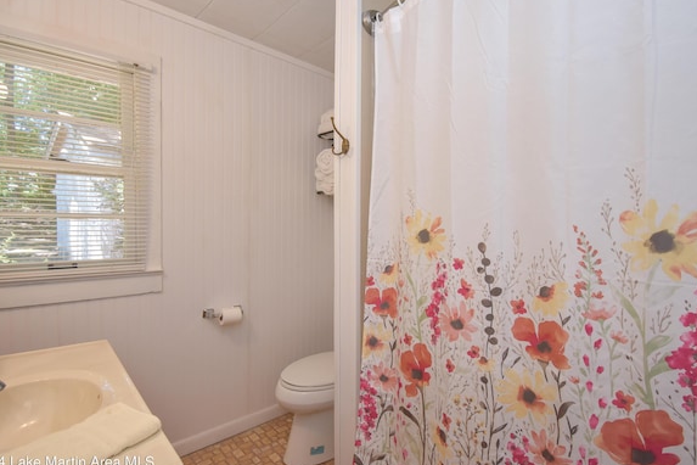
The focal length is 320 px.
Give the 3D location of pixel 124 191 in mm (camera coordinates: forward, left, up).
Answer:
(1508, 1060, 195)

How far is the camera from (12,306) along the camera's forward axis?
1.29 meters

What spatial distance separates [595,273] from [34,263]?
1941mm

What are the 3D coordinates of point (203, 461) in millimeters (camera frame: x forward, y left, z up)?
(1695, 757, -1198)

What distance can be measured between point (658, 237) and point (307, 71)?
211 cm

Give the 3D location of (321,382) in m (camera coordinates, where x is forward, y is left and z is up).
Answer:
(1.66, 0.14, -0.77)

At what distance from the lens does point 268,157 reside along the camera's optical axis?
6.56ft

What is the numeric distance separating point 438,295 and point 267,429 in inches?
63.4

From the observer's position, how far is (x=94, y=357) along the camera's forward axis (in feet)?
3.72

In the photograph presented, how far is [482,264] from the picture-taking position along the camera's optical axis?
34.9 inches

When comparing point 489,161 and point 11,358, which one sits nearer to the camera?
point 489,161

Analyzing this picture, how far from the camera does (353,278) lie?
1.23 meters

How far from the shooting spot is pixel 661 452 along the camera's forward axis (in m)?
0.63

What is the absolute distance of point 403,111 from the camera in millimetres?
1076

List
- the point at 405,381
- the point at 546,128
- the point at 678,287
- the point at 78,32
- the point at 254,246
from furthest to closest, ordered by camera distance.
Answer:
the point at 254,246
the point at 78,32
the point at 405,381
the point at 546,128
the point at 678,287

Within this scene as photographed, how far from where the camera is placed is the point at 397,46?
3.58 feet

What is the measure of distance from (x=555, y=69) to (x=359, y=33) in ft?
2.38

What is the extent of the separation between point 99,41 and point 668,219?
2.10 metres

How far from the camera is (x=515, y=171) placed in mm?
822

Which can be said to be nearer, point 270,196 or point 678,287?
point 678,287

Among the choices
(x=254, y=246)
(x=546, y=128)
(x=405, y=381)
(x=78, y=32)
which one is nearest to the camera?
(x=546, y=128)

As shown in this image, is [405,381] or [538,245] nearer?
[538,245]

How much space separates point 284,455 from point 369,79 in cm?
192
